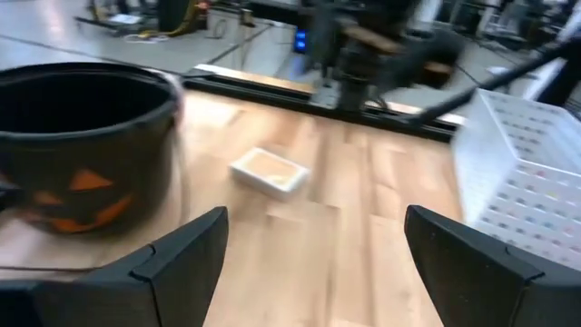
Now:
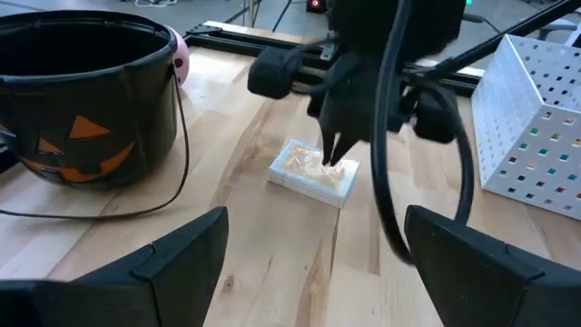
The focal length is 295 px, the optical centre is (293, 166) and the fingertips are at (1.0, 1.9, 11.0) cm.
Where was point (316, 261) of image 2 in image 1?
[311, 315]
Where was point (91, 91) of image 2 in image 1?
[99, 146]
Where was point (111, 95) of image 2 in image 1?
[117, 149]
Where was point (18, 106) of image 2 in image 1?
[21, 160]
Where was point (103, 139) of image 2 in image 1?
[104, 190]
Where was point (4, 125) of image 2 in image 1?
[7, 177]
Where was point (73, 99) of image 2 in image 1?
[81, 154]
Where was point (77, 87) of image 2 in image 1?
[86, 143]
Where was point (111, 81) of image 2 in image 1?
[120, 137]
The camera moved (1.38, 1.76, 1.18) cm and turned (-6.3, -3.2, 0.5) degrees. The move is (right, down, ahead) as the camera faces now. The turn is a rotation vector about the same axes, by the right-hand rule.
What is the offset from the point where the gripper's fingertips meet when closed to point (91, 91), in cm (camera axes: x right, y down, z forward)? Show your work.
Same point in image 1: (99, 146)
Lens distortion: small
With the camera's turn undone = (99, 146) rotated by (6.3, 3.2, -0.5) degrees = (119, 116)
Shift in x = 119 − 91 = 28 px
Pixels from centre = 119 − 293 = -174 px
Depth = (focal length × move right − pixels from centre × move ahead) / shift = (295 × 1.38 − (-174) × 1.18) / 28 = (407.1 − (-205.32)) / 28 = 612.42 / 28 = 21.9 cm
Right of the camera ≈ -15.2 cm
Down from the camera ≈ -5.7 cm
Offset = (right, down, depth) − fingertips = (-15.2, -5.7, 21.9) − (1.0, 1.9, 11.0) = (-16.2, -7.6, 10.9) cm
Would closing now pinch that exact spot? no
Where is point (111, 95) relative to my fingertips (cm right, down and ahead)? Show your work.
Same point in image 1: (117, 149)
Lens distortion: small
With the camera's turn undone = (117, 149) rotated by (6.3, 3.2, -0.5) degrees = (136, 119)
Shift in x = 136 − 111 = 25 px
Pixels from centre = 136 − 293 = -157 px
Depth = (focal length × move right − pixels from centre × move ahead) / shift = (295 × 1.38 − (-157) × 1.18) / 25 = (407.1 − (-185.26)) / 25 = 592.36 / 25 = 23.7 cm
Right of the camera ≈ -14.8 cm
Down from the camera ≈ -5.8 cm
Offset = (right, down, depth) − fingertips = (-14.8, -5.8, 23.7) − (1.0, 1.9, 11.0) = (-15.8, -7.7, 12.7) cm
Would closing now pinch that exact spot? no
